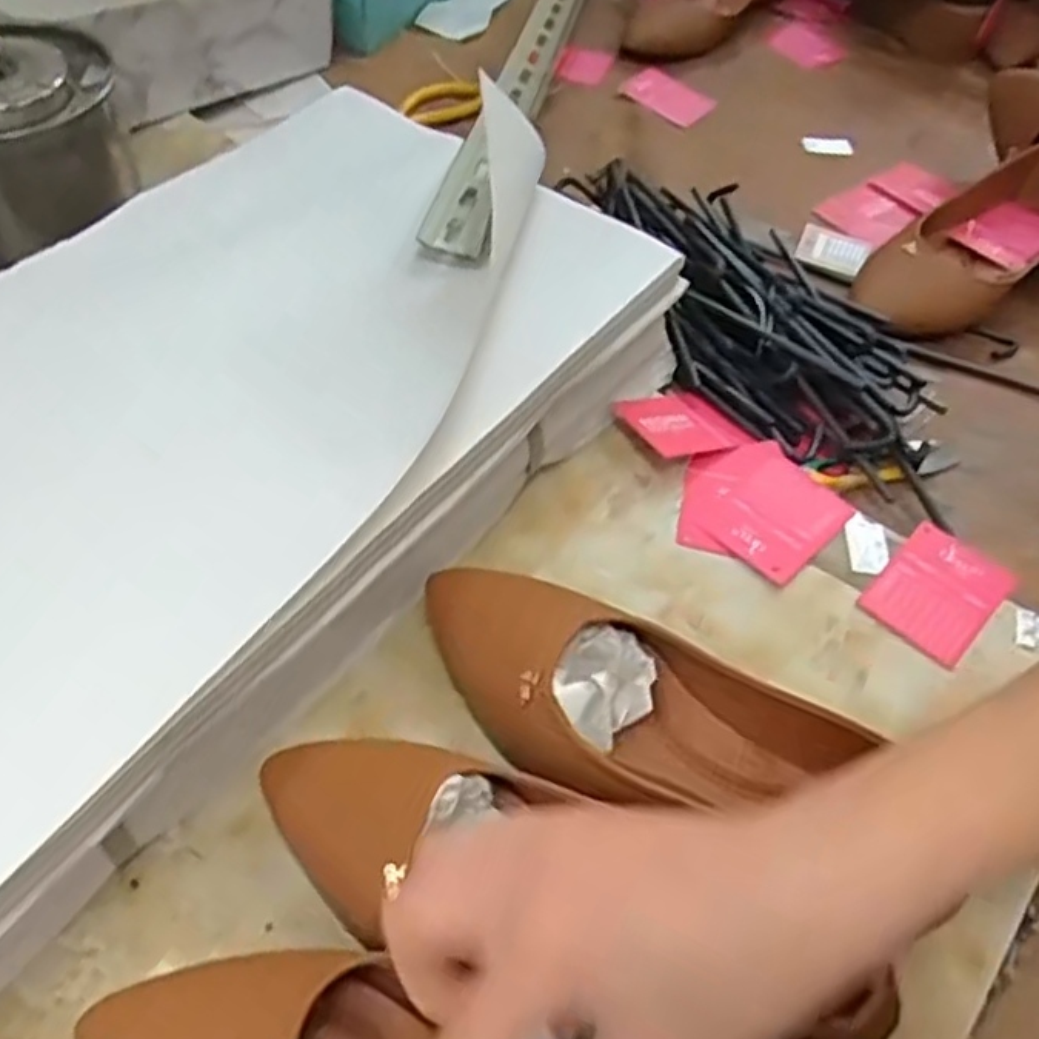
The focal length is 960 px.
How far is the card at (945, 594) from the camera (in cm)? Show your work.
Edge pixels: (974, 550), (904, 641)
Real size: about 6.0 cm
Apparent size = sqrt((974 - 904)^2 + (641 - 550)^2) = 115 px
Depth = focal length * real size / apparent size = 960 * 6.0 / 115 = 50.1 cm
